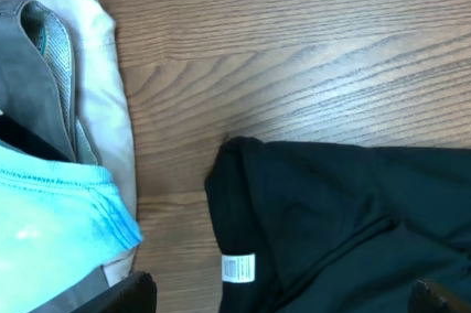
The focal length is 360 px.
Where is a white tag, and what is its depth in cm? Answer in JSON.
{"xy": [237, 265], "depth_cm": 34.6}
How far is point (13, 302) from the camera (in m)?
0.237
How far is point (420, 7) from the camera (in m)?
0.337
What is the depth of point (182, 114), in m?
0.340
